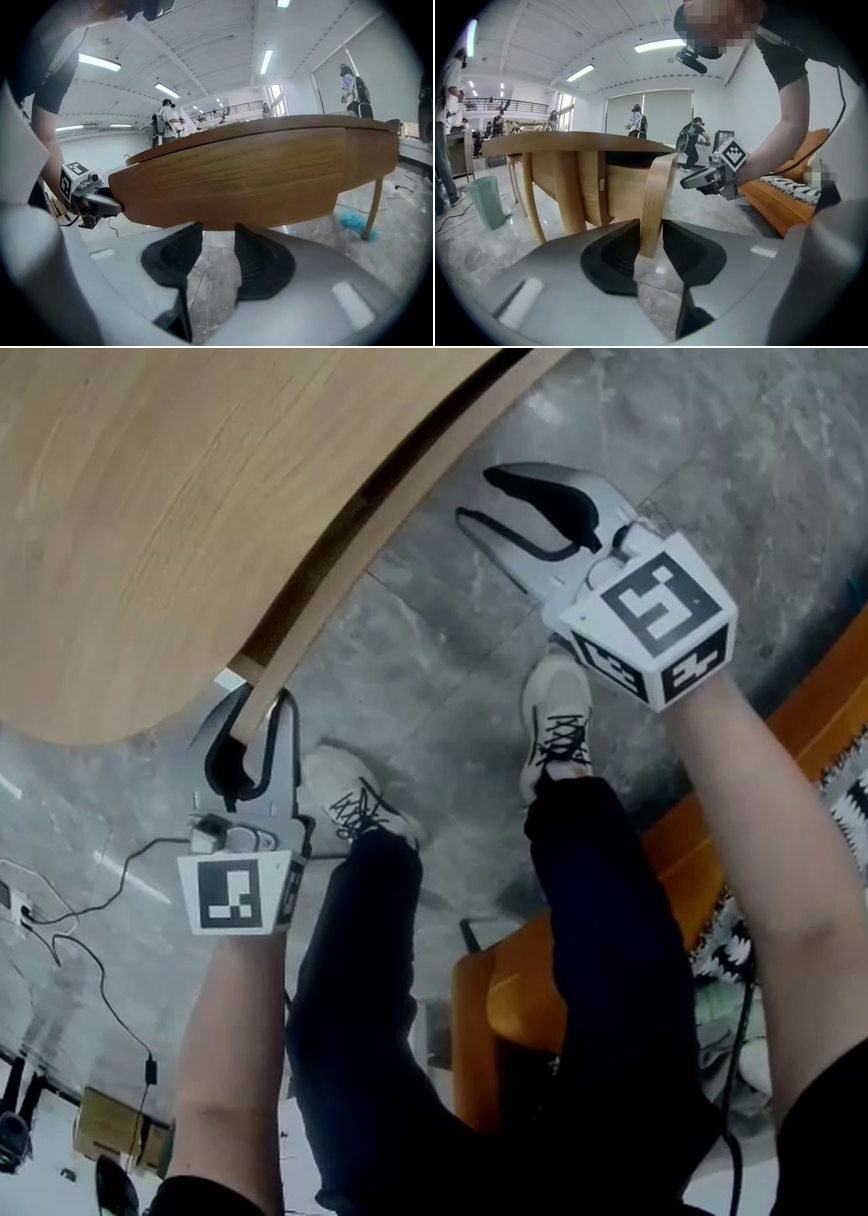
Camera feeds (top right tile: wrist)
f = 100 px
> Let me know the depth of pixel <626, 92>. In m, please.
The camera is 3.331 metres from pixel <626, 92>.
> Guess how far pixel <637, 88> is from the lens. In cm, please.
About 319.5 centimetres from the camera.
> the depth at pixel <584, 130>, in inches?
That's 162.8 inches.
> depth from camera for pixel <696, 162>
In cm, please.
Depth: 306.3 centimetres.
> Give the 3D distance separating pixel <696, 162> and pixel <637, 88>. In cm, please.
Approximately 346.9 centimetres.
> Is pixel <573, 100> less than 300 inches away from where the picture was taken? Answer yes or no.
yes
